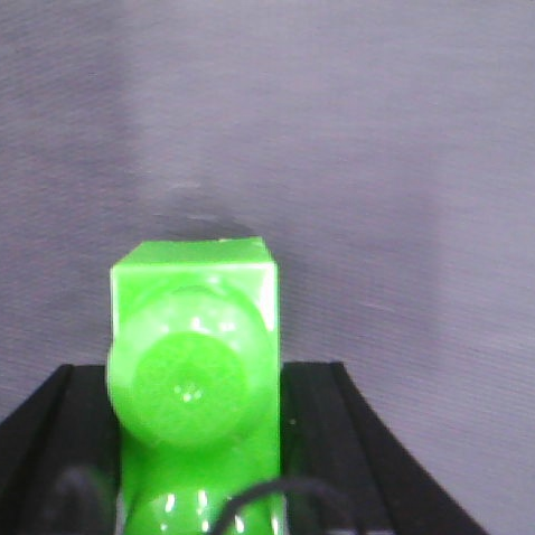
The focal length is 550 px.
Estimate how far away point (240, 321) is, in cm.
9.2
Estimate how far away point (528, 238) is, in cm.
13.6
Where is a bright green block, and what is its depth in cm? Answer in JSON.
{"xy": [194, 363], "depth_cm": 9.1}
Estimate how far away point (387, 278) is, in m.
0.14
